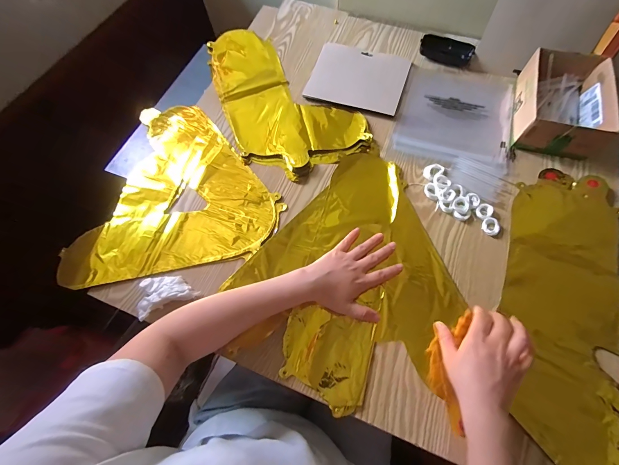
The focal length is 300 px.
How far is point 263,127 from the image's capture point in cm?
60.0

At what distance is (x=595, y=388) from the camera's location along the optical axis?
0.386 metres

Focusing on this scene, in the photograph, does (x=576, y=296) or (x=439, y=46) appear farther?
(x=439, y=46)

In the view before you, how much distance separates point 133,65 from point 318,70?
751mm

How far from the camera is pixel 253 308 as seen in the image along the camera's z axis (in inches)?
15.38

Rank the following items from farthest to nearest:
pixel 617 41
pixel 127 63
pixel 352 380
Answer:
pixel 127 63
pixel 617 41
pixel 352 380

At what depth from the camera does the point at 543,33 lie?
0.576m

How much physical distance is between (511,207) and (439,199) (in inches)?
4.72

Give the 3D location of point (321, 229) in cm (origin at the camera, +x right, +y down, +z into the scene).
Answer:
(2.1, -0.6, 50.3)

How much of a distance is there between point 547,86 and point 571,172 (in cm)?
17.7

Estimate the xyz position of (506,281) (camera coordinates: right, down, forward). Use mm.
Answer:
(300, 74, 452)

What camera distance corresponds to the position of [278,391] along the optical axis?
535 millimetres

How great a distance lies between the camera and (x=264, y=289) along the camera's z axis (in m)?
0.398

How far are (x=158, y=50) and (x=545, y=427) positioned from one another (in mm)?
1398

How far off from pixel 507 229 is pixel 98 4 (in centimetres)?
128.9

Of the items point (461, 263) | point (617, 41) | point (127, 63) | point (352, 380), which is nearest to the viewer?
point (352, 380)

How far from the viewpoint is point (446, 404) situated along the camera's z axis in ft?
1.291

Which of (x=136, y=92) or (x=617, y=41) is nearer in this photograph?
(x=617, y=41)

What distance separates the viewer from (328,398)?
395 mm

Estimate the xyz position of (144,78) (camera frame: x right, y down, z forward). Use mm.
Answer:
(-589, -549, 1065)

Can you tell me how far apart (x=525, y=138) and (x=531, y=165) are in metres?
0.050

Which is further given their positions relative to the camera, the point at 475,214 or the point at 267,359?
the point at 475,214

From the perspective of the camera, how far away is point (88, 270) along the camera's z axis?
0.500 m
